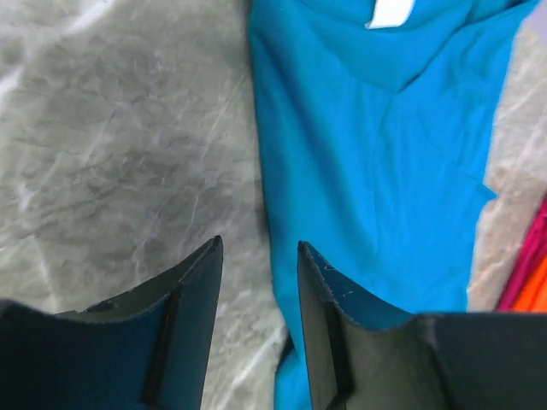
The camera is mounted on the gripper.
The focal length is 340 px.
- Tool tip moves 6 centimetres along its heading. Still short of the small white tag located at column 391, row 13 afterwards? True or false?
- true
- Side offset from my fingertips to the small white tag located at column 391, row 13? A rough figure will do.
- 7 centimetres to the right
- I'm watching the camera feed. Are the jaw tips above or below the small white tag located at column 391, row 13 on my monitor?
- below
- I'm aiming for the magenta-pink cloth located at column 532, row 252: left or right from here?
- right
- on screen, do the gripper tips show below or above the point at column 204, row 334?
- above
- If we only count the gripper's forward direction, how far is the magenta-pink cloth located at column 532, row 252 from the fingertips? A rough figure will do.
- around 15 centimetres
